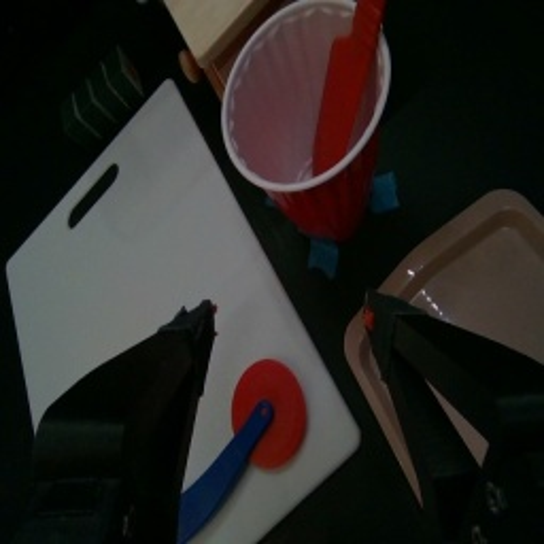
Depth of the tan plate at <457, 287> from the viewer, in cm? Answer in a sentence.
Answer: The distance from the camera to the tan plate at <457, 287> is 21.0 cm.
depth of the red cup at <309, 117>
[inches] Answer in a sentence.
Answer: From the viewpoint of this photo, the red cup at <309, 117> is 9.1 in away.
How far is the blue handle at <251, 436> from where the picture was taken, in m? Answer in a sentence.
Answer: The camera is separated from the blue handle at <251, 436> by 0.228 m.
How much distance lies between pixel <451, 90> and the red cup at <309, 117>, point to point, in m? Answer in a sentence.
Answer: The segment joining pixel <451, 90> and the red cup at <309, 117> has a length of 0.108 m.
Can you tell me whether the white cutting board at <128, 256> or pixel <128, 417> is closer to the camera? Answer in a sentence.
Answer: Of the two, the white cutting board at <128, 256> and pixel <128, 417>, the one nearest the camera is pixel <128, 417>.
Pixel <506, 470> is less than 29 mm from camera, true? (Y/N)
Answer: N
